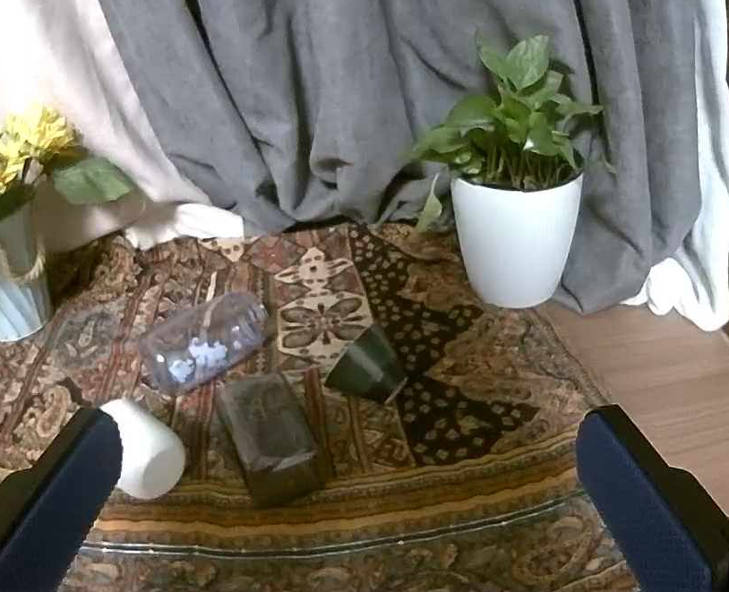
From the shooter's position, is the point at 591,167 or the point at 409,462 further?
the point at 591,167

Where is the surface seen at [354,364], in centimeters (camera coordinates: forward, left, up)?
(46.5, 0.9, -5.8)

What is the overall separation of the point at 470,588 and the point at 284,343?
0.321 meters

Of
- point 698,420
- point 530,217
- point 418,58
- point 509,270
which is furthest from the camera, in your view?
point 418,58

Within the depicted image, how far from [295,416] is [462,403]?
0.516ft

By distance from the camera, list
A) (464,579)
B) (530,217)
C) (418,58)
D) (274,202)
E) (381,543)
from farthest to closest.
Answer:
(274,202) → (418,58) → (530,217) → (381,543) → (464,579)

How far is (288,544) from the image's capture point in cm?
37.2

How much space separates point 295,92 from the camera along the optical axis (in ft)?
2.035

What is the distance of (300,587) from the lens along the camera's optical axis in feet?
1.120

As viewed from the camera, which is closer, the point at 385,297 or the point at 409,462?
the point at 409,462

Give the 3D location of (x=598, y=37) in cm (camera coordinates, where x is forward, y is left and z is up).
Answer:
(43.6, -21.9, 23.4)

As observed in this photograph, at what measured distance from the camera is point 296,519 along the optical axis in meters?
0.392

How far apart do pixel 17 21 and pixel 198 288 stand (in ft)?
1.340

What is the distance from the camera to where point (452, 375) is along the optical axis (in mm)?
515

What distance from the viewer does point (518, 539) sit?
0.360 metres

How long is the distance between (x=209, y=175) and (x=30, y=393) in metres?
0.383

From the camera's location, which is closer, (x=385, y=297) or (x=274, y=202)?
(x=385, y=297)

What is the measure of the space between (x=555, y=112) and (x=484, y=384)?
0.272m

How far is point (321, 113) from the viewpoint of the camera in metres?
0.567

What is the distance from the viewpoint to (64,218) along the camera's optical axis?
2.118 ft

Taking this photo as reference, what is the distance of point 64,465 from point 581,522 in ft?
1.239

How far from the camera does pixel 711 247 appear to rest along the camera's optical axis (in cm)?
50.6

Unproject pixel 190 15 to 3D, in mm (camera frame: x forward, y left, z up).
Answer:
(512, 186, 297)
